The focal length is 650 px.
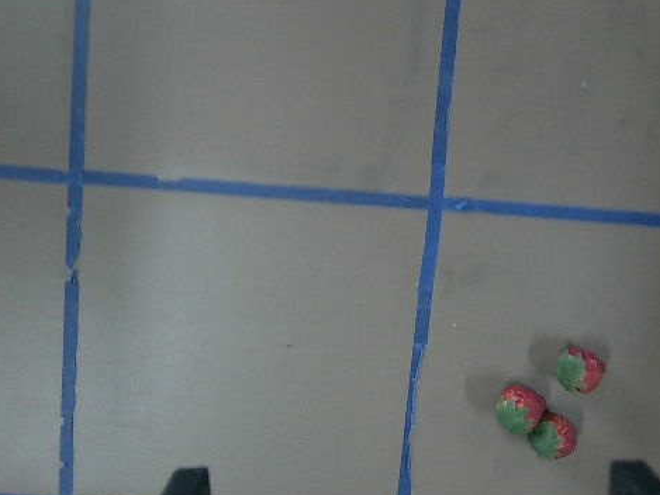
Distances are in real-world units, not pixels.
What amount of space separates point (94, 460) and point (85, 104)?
0.25 meters

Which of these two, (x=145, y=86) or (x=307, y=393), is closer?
(x=145, y=86)

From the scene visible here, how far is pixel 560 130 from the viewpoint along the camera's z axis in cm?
43.9

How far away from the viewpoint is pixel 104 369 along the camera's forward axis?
46.4cm

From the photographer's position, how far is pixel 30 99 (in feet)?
1.44

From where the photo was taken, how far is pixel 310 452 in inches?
18.64

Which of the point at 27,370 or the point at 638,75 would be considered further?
the point at 27,370

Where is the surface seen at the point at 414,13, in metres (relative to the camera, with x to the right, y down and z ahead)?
(0.056, -0.155, 0.429)

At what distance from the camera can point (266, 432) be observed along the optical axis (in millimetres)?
471

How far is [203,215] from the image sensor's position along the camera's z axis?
449 millimetres

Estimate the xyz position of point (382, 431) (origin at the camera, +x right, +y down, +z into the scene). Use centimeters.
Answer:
(3.8, 13.3, 47.1)

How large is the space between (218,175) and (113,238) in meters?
0.08

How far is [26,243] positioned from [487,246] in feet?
1.04

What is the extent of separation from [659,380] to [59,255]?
43.3 cm

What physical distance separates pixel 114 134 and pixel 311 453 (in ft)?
0.86

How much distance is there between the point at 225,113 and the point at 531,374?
0.28 metres

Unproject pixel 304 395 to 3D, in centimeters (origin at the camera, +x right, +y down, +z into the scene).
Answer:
(-1.8, 10.6, 46.7)

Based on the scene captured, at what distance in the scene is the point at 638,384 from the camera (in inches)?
18.34

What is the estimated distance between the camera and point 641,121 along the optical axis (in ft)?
1.44

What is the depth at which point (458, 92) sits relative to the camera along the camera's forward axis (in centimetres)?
43.6
